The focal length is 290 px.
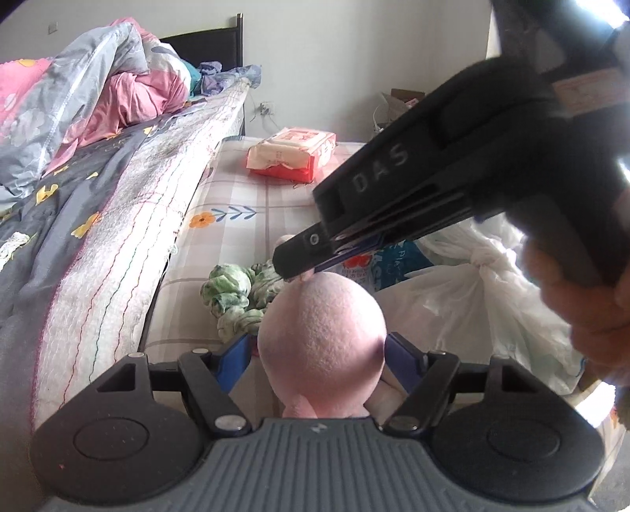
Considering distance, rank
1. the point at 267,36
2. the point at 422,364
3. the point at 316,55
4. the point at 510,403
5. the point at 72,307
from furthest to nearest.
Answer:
the point at 316,55 → the point at 267,36 → the point at 72,307 → the point at 422,364 → the point at 510,403

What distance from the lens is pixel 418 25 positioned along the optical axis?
1.417 metres

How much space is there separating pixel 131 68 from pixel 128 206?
0.800 m

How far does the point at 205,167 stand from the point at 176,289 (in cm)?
28.3

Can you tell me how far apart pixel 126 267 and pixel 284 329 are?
0.159 m

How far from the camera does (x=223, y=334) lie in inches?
8.47

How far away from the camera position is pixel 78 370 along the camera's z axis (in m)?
0.123

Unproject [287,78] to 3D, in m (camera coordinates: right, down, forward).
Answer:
(-0.200, -1.238, 1.617)

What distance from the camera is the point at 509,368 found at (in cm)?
7.6

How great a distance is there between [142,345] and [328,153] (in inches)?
17.27

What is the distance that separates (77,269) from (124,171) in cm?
33.7

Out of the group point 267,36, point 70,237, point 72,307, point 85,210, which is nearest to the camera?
point 72,307

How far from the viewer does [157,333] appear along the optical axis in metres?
0.227

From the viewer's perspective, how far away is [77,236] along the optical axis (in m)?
0.251

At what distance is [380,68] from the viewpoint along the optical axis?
1641mm

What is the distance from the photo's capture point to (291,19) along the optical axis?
1.339m

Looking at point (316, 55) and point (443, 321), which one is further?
point (316, 55)

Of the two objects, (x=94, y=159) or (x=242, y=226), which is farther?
(x=94, y=159)

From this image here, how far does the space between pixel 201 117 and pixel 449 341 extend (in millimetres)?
818

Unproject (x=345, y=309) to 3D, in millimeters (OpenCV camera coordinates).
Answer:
(12, 18, 126)

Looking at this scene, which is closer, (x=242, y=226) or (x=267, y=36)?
(x=242, y=226)

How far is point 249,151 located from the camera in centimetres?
44.7

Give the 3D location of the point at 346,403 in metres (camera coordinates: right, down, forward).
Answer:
(0.013, 0.062, 0.125)
